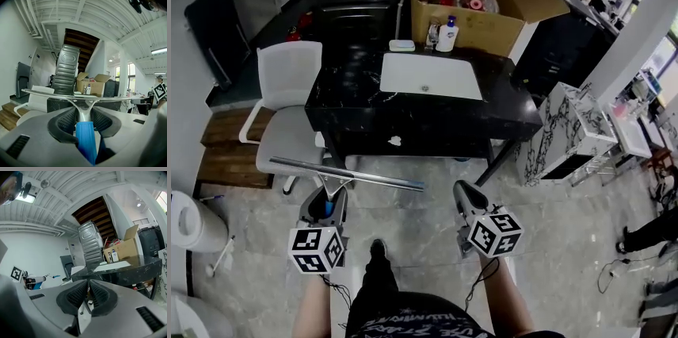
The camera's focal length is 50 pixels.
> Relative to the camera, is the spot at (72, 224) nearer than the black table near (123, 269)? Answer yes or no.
No
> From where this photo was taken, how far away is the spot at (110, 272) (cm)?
37.8 cm
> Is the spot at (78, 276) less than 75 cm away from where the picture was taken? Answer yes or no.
Yes
